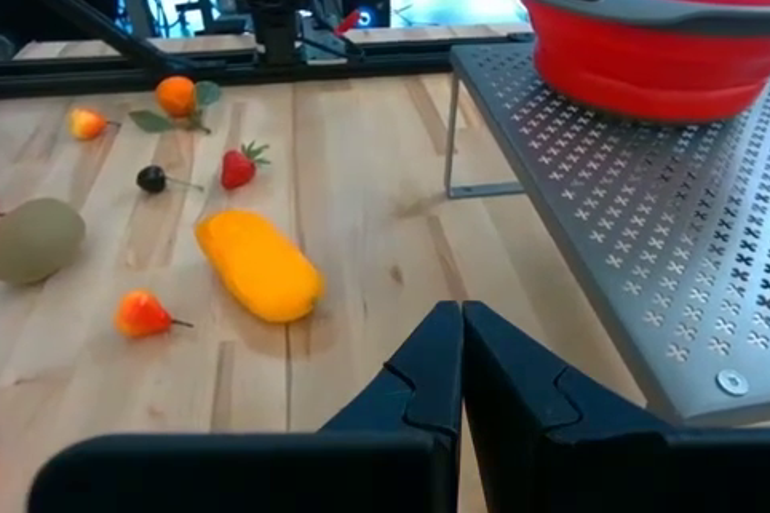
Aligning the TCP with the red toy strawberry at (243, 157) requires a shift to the left.
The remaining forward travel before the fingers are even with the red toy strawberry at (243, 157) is 37.6 cm.
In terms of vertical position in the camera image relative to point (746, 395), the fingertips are further up.
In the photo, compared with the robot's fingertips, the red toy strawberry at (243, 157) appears higher.
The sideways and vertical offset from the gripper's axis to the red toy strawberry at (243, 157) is 17.3 cm to the left and 4.0 cm down.
